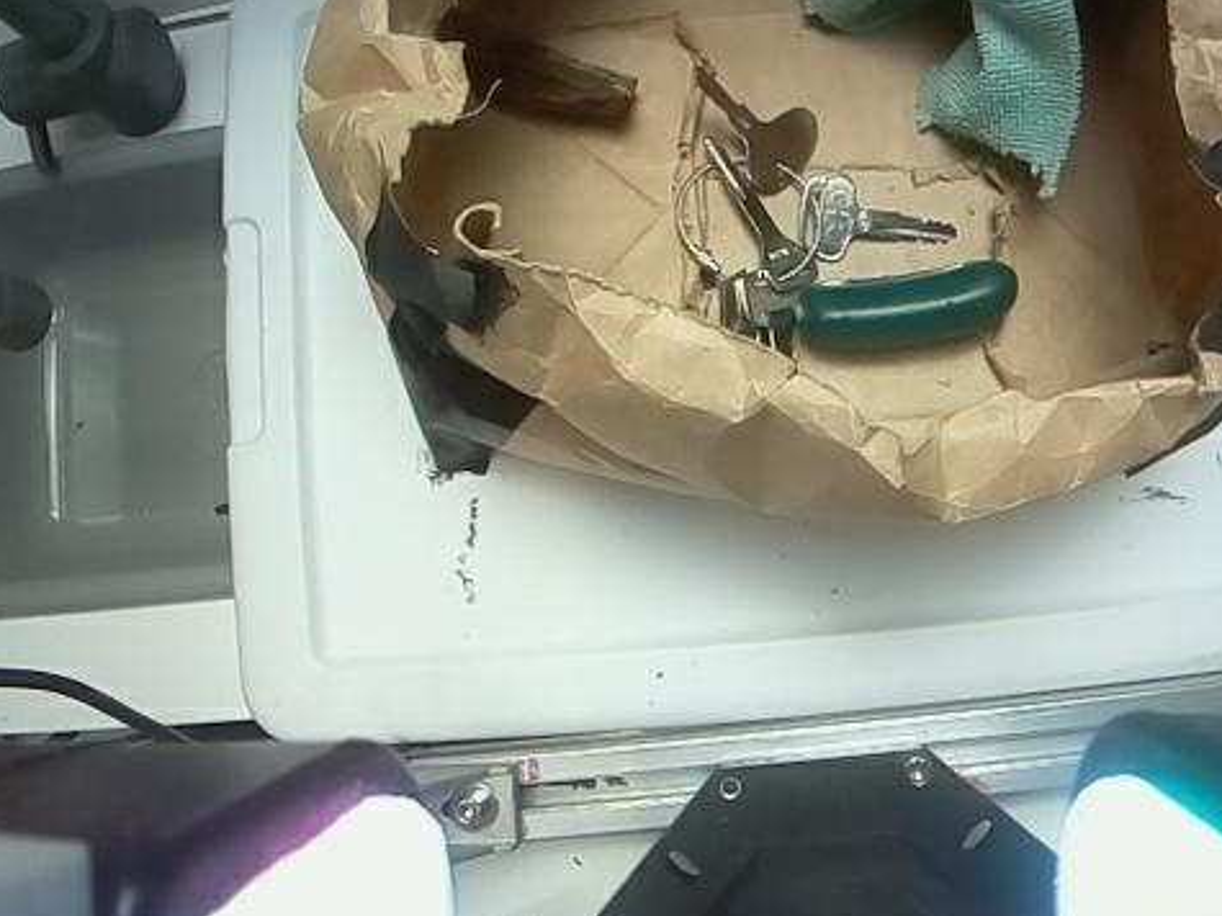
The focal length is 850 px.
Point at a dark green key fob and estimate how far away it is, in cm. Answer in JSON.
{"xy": [904, 307], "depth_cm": 28.0}
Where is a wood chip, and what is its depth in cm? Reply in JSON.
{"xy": [551, 86], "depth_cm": 28.6}
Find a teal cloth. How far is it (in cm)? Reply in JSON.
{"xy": [1027, 34], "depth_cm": 25.1}
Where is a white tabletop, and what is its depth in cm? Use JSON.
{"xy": [796, 595], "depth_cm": 29.3}
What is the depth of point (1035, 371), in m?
0.292
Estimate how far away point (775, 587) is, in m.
0.293
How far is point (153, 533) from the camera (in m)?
0.304
